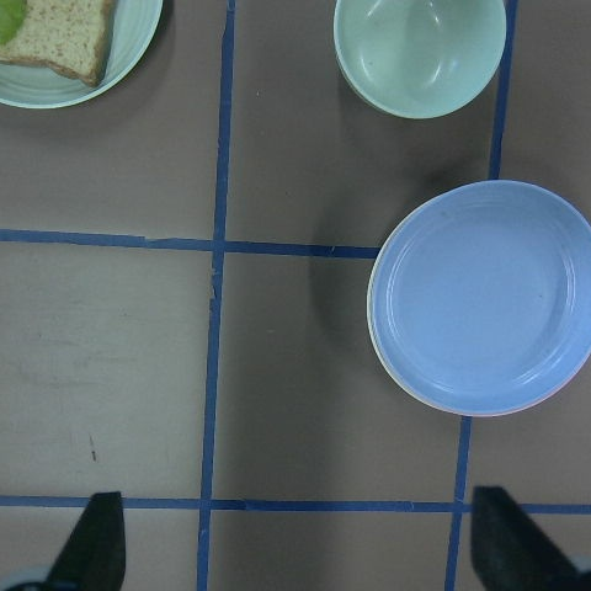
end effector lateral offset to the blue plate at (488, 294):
20 centimetres right
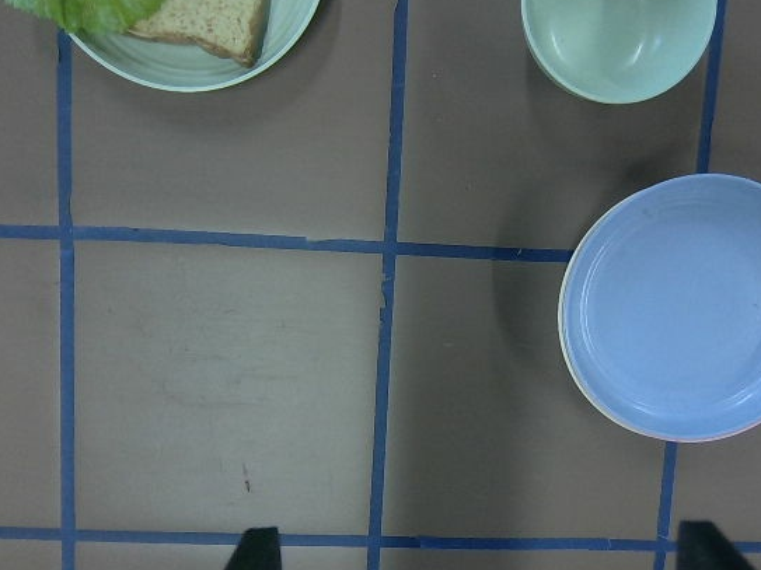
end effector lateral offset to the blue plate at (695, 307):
20 centimetres right
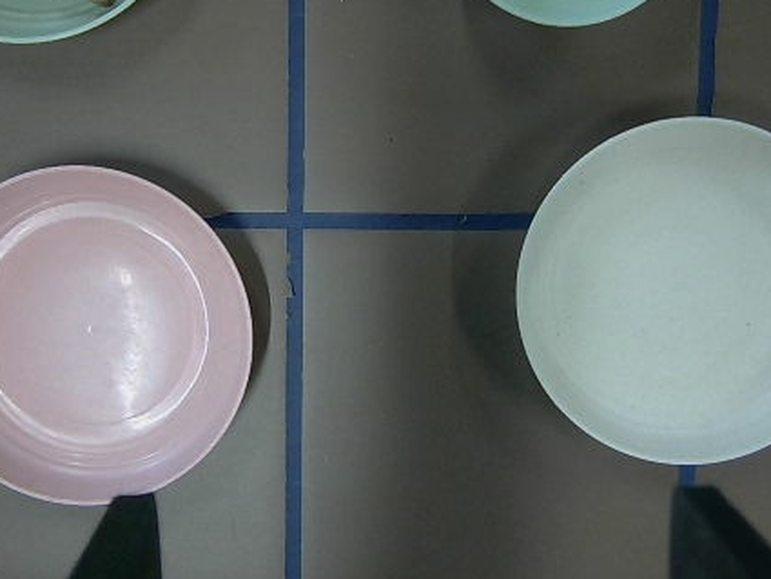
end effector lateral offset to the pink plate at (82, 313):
18 centimetres left
